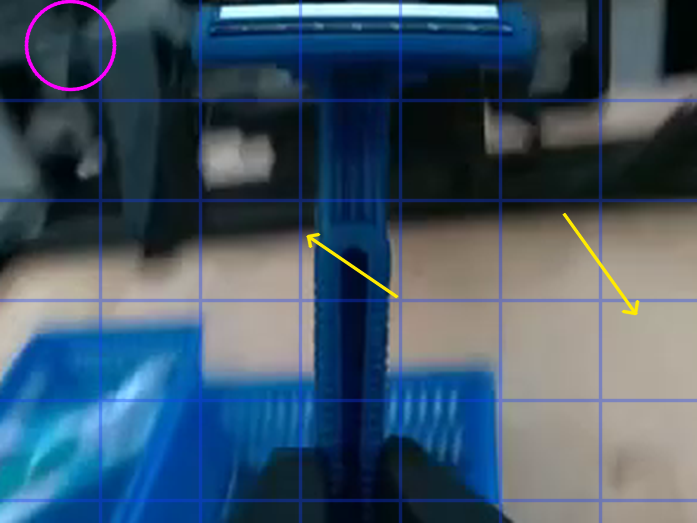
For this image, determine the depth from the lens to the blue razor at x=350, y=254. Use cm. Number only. 9.1
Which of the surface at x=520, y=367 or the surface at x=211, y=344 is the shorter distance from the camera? surface at x=520, y=367
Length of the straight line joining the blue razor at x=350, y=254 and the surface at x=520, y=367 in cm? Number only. 34.8
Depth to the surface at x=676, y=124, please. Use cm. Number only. 50.4
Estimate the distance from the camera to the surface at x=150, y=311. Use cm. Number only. 53.3
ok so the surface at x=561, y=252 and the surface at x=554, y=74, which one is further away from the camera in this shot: surface at x=561, y=252
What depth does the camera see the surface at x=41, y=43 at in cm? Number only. 22.0
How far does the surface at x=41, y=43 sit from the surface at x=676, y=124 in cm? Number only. 40.8
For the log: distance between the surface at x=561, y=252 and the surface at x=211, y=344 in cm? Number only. 23.0
